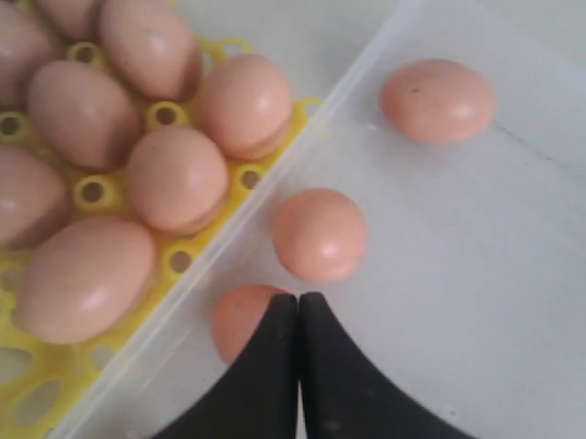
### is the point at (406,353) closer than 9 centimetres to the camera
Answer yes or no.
No

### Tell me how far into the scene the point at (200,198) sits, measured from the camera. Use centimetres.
18.0

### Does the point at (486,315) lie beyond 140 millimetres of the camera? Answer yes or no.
Yes

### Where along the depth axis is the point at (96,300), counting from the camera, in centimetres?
16.8

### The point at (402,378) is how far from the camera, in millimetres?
227

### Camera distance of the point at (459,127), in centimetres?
22.5

